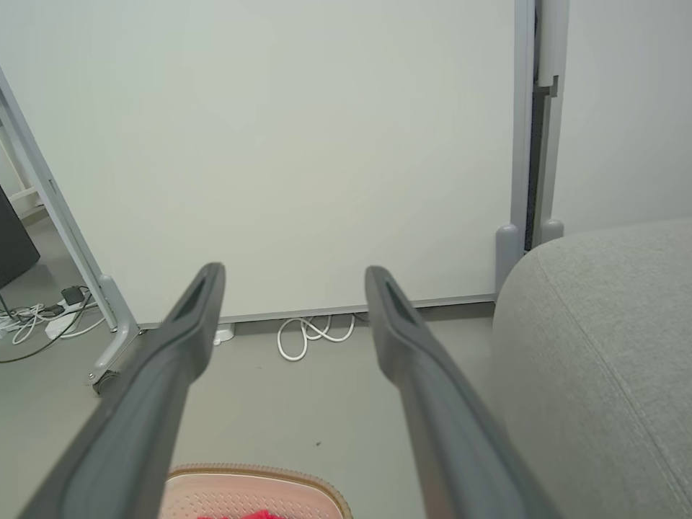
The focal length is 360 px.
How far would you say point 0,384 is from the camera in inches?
34.68

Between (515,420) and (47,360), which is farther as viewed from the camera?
(47,360)

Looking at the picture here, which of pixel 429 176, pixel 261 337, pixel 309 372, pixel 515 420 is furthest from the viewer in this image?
pixel 261 337

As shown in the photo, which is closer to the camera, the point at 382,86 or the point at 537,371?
the point at 537,371

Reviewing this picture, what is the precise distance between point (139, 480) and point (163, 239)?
833mm

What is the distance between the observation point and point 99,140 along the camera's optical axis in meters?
0.67

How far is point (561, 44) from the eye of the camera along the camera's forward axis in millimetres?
579

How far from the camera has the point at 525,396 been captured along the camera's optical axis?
1.311ft

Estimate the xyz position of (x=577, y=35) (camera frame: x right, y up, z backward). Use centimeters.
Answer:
(35.5, 34.5, -57.2)

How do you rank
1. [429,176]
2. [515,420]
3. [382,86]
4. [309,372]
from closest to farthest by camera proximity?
[515,420]
[382,86]
[429,176]
[309,372]

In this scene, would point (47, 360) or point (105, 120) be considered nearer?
point (105, 120)

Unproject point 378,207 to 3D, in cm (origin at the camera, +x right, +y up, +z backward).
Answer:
(6.3, 10.4, -72.7)

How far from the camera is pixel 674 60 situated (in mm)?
580

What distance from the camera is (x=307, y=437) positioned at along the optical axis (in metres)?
0.65

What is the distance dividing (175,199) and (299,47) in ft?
1.31

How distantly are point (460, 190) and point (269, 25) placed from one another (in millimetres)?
452

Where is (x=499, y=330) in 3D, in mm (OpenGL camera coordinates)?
(202, -95, -501)

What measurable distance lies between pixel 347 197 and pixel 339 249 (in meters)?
0.12

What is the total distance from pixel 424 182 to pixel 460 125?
0.11m

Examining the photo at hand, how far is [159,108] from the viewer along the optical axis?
63.8 centimetres

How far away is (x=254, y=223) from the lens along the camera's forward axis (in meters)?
0.75

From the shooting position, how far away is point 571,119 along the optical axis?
63.4 centimetres

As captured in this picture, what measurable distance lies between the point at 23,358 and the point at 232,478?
1024 mm
